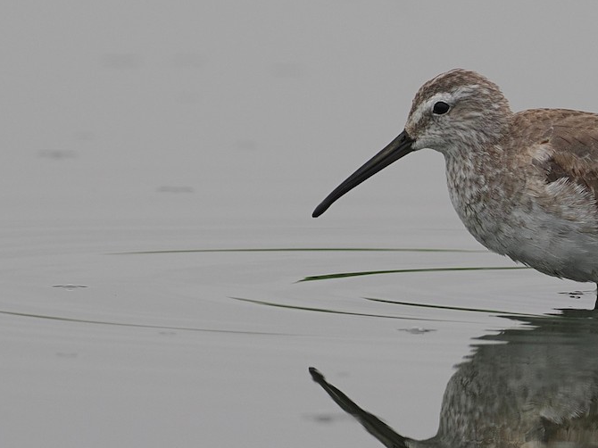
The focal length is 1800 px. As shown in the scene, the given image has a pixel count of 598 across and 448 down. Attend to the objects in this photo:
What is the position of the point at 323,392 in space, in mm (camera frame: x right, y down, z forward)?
(130, 888, 9531)

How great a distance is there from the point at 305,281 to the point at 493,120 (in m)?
1.78

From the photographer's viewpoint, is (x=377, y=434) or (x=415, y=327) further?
(x=415, y=327)

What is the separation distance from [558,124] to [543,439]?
4.39 meters

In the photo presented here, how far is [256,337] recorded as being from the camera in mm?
10717

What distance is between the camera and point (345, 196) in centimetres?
1526

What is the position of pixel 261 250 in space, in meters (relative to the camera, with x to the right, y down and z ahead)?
(-0.28, 0.20, 13.56)

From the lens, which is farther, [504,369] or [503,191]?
[503,191]

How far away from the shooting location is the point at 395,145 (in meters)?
13.1

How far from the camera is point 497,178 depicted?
12.4 m

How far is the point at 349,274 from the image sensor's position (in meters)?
12.9

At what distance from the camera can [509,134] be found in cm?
1281

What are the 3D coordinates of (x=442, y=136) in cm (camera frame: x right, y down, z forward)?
(103, -63, 1294)

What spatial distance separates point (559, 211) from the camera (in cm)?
1208

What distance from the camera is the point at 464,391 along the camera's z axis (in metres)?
9.63

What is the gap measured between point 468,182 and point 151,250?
96.9 inches

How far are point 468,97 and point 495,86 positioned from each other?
263 mm

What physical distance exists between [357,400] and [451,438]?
712 mm

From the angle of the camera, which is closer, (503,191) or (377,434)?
(377,434)

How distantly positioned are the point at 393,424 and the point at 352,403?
376mm

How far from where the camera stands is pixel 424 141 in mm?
13058
